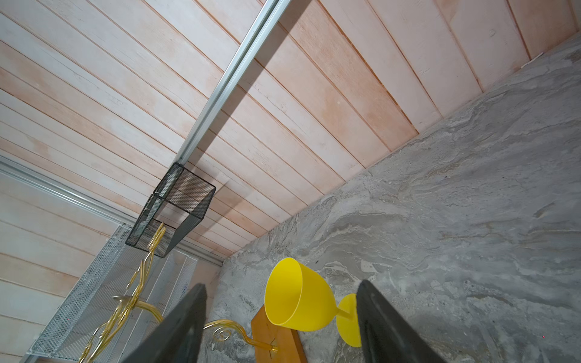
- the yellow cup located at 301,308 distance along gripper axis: 0.102 m
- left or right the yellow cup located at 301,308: right
